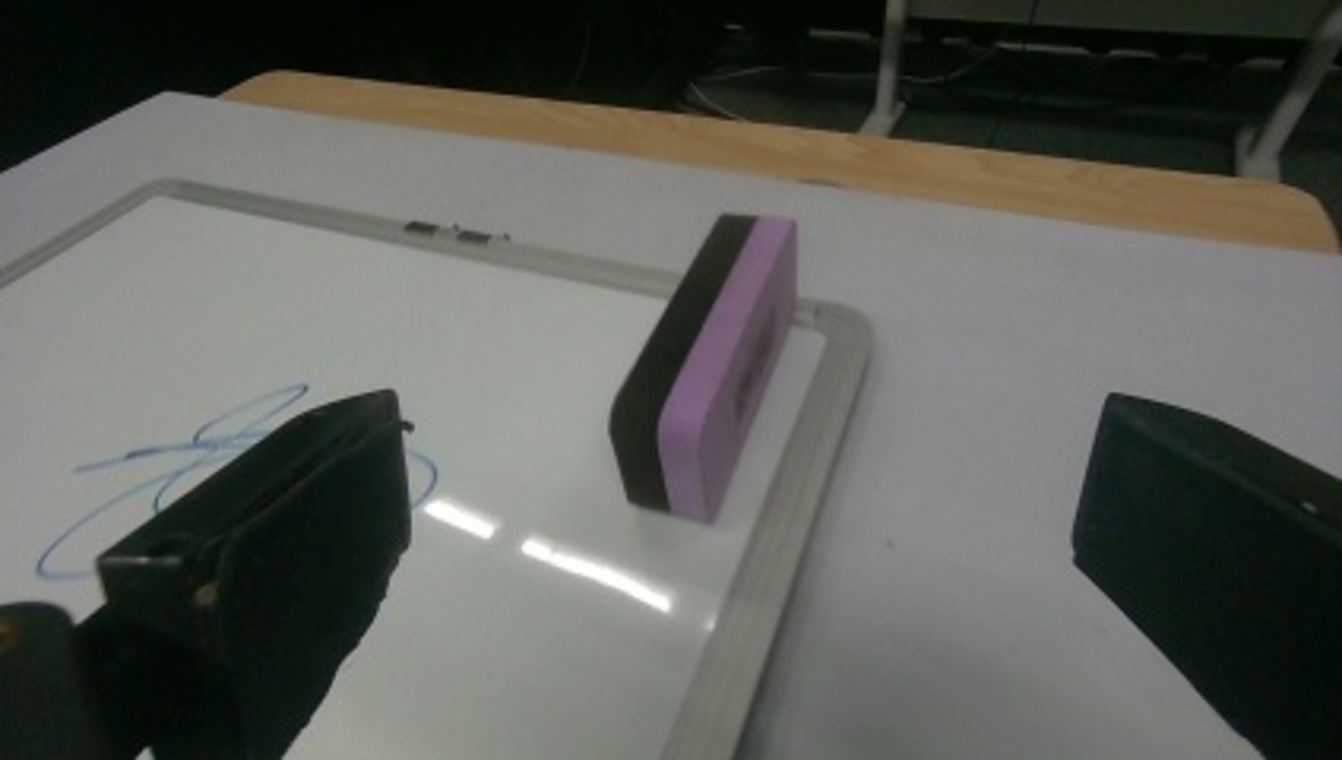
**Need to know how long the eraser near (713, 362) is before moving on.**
around 113 millimetres

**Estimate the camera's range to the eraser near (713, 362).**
around 206 millimetres

